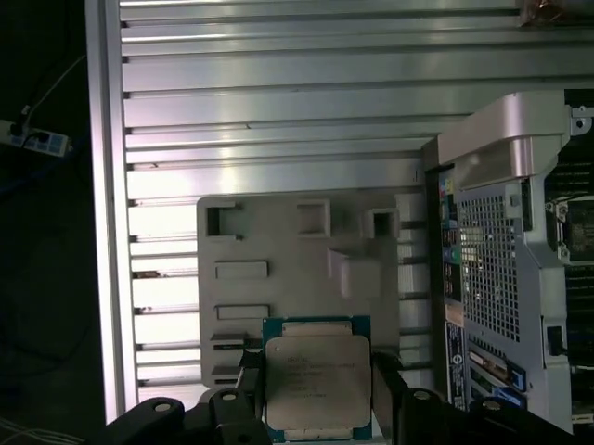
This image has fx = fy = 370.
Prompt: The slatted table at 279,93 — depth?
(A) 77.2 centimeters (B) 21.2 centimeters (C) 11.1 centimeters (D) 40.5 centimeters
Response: (D)

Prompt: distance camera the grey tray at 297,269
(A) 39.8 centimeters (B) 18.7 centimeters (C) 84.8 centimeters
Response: (A)

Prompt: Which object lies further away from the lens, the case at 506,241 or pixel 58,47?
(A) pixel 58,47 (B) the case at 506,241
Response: (A)

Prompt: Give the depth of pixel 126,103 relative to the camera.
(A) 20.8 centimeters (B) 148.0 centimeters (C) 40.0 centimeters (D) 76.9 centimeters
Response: (C)

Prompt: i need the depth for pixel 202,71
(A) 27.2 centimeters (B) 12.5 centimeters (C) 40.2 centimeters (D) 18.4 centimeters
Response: (C)

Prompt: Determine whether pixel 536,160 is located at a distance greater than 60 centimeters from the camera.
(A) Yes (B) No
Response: (B)

